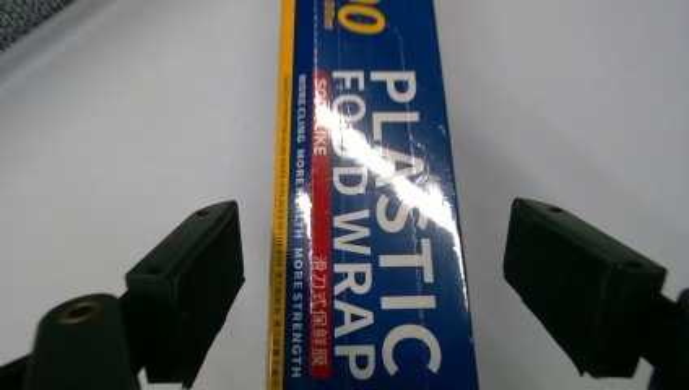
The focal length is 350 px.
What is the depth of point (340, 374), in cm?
8.4
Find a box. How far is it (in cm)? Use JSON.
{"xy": [371, 322], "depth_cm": 8.7}
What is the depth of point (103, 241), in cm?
15.9
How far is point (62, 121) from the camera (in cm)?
17.7
